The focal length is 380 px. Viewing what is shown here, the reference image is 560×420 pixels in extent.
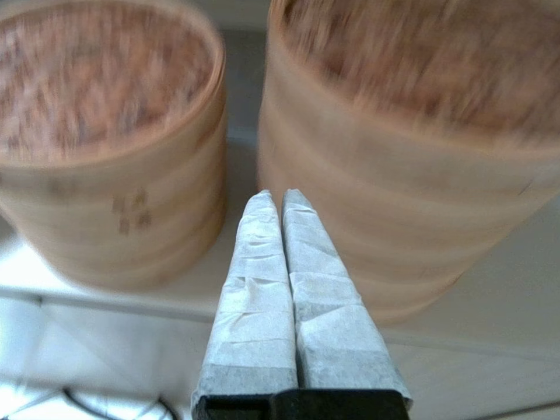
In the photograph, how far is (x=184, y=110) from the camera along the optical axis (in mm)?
300

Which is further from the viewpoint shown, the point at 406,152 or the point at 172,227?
the point at 172,227

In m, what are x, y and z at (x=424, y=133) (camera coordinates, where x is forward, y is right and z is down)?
(0.220, 0.081, -0.043)

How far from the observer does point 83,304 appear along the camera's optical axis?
1.499ft

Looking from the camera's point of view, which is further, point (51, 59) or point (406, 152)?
point (51, 59)

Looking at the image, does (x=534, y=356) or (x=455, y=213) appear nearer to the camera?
(x=455, y=213)

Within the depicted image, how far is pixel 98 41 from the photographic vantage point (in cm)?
34.3

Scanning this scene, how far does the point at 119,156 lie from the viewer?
0.270 m

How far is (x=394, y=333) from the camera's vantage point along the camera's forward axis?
1.460 ft

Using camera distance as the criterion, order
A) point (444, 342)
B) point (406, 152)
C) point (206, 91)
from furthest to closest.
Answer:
point (444, 342)
point (206, 91)
point (406, 152)

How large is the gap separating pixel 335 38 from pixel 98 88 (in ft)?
0.666

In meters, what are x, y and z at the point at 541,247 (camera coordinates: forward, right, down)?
(0.522, 0.340, 0.049)

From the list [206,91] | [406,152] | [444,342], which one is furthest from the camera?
[444,342]

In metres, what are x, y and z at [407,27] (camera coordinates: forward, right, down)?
(0.278, 0.090, -0.130)

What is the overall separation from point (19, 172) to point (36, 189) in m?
0.018

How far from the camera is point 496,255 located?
20.11 inches

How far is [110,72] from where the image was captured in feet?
1.063

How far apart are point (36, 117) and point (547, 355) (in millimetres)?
575

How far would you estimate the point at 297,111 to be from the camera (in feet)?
0.817

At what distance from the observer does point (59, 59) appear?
1.074 ft

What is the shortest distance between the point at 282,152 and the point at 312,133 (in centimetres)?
4.8

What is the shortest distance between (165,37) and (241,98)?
302 millimetres

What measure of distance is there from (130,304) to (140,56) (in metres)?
0.284
